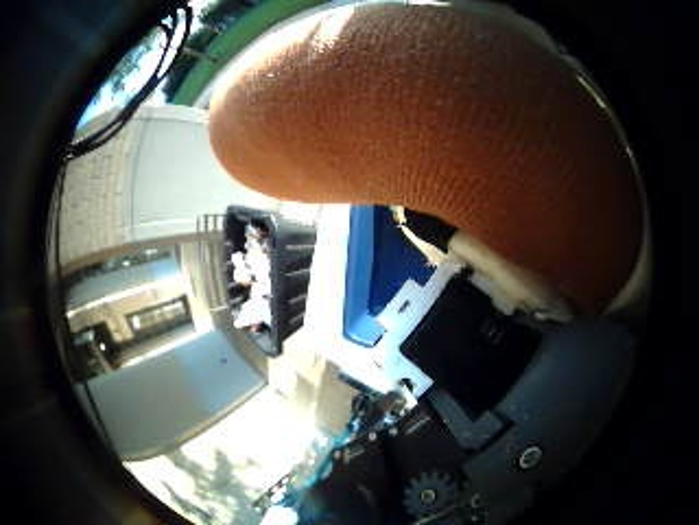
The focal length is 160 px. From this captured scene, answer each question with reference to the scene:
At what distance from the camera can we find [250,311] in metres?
0.59

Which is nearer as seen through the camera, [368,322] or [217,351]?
[368,322]

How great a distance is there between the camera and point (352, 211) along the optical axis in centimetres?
20.3

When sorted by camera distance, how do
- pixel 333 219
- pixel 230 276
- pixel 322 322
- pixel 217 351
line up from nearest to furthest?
pixel 333 219 → pixel 322 322 → pixel 230 276 → pixel 217 351

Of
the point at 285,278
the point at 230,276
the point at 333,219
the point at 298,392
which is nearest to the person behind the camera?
the point at 333,219

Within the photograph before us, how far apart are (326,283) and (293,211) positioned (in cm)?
120.5

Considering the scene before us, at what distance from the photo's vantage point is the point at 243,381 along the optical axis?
2289 millimetres

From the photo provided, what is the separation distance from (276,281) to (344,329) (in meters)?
0.30

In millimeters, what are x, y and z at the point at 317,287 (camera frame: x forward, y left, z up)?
(372, 69, -67)

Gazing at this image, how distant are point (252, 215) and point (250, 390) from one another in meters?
3.39

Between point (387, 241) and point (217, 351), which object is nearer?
point (387, 241)

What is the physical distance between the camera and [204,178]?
0.78 metres

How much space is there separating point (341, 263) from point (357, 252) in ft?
0.40

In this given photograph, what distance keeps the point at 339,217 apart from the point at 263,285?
36.8 centimetres

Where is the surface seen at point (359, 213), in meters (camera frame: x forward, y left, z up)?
(0.203, -0.014, 0.056)

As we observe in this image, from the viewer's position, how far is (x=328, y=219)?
1.082 feet

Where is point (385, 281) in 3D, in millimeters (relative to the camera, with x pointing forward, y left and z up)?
(291, -67, -41)

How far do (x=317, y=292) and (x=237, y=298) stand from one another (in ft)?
1.96

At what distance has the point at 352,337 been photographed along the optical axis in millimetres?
231

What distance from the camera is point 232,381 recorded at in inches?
86.42

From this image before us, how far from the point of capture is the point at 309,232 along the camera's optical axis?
0.57 m

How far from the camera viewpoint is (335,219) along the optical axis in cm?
32.3

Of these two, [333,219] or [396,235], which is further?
[333,219]
